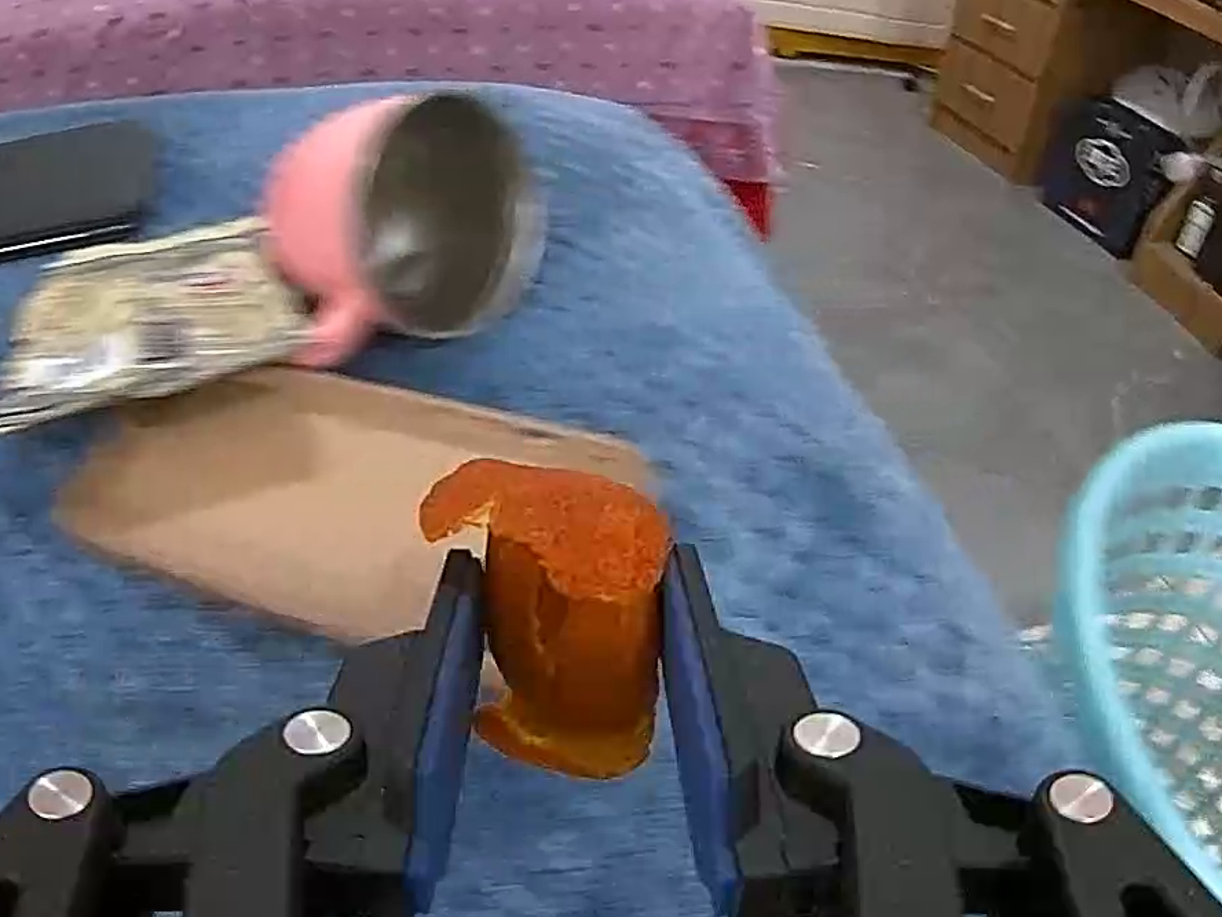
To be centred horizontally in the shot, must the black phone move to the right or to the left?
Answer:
Right.
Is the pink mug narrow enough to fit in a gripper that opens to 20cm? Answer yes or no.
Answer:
Yes.
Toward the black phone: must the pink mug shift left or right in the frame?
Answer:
Left.
